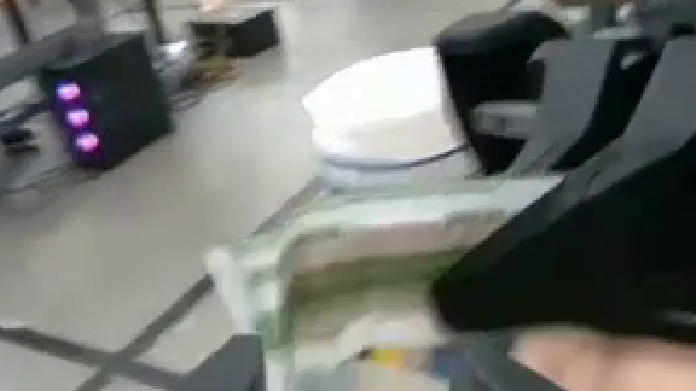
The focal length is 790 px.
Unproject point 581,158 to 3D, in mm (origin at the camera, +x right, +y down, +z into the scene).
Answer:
(54, -8, 186)

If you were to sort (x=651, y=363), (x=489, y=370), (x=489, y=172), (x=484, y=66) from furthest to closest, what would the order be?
(x=651, y=363), (x=489, y=172), (x=484, y=66), (x=489, y=370)

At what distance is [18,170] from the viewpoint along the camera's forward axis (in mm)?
3563

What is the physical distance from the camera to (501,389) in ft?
0.288

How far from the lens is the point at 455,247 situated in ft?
0.537

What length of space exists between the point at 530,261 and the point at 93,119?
3405mm

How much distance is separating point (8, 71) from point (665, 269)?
349.8 cm

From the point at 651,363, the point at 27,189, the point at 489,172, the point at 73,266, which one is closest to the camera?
the point at 489,172

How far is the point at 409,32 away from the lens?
4352 millimetres

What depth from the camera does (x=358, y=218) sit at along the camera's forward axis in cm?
15.5

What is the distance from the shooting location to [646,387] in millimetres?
497

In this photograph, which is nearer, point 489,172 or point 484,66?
point 484,66

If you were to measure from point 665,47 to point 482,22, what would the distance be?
77mm

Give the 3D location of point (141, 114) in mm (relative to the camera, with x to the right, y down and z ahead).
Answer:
(-941, -364, 3536)

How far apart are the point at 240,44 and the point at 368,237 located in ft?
14.849

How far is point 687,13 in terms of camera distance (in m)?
0.194

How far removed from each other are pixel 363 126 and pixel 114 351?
1.918 meters

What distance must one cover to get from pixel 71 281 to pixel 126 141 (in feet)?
3.389

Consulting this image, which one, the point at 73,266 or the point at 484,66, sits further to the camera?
the point at 73,266

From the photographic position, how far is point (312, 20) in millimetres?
4973

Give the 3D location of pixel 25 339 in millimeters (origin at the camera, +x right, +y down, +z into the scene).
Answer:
(-994, 443, 2327)

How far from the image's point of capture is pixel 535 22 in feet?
0.786

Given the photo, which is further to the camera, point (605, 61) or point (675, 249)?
point (605, 61)
